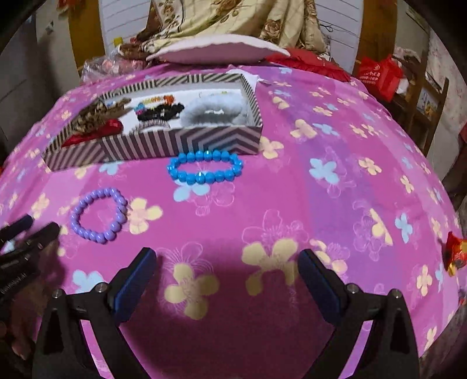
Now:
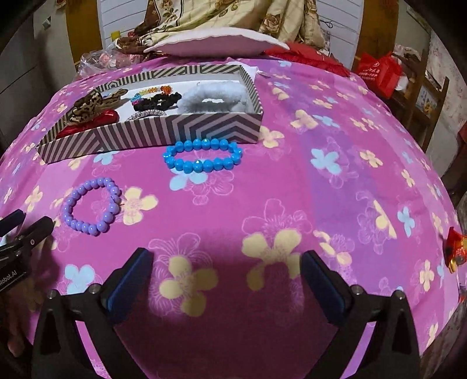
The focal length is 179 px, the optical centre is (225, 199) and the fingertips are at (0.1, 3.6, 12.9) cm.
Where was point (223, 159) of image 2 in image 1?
[224, 171]
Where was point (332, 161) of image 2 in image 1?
[330, 171]
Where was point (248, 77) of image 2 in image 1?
[249, 87]
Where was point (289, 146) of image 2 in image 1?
[288, 156]
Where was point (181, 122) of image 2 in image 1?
[184, 135]
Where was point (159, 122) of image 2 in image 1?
[163, 135]
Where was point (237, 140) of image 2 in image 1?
[238, 151]
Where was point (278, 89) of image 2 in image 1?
[278, 98]
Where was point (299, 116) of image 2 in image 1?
[299, 126]
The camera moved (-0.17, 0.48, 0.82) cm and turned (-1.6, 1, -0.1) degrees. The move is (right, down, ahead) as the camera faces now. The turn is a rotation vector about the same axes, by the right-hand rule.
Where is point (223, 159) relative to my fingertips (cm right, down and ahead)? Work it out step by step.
Match in image 1: (224, 171)
Lens distortion: small
Corrected for the turn = (224, 171) rotated by (1.6, -1, 0.1) degrees = (221, 166)
Parallax in y = 166 - 159 = 7 px, too small to triangulate
Depth by eye ~ 15.8 cm
Right of the camera = (x - centre x) * depth / focal length = (223 - 225) * 15.8 / 179 = -0.2 cm
Down from the camera = (y - centre y) * depth / focal length = (159 - 199) * 15.8 / 179 = -3.5 cm
Offset = (right, down, depth) - fingertips = (-0.2, -3.5, 15.8) - (0.1, 3.6, 12.9) = (-0.3, -7.1, 2.9) cm
If I closed now, would that point be between the fingertips? no
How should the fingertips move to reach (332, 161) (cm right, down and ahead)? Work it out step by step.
Match in image 1: (330, 171)
Lens distortion: too large to triangulate
Depth by eye ~ 16.7 cm
Right of the camera ~ 11.6 cm
Down from the camera ~ -4.1 cm
Offset = (right, down, depth) - fingertips = (11.6, -4.1, 16.7) - (0.1, 3.6, 12.9) = (11.5, -7.7, 3.8) cm
If I closed now, would that point be between the fingertips? no
